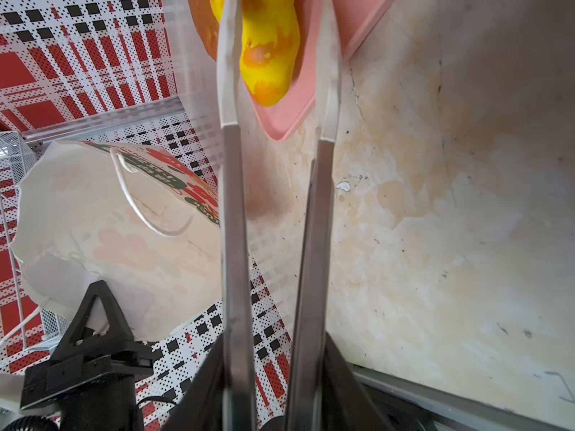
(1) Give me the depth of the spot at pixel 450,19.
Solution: ~10.3 centimetres
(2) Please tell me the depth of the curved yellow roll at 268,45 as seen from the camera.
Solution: ~15.1 centimetres
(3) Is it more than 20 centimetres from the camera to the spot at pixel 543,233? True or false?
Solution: false
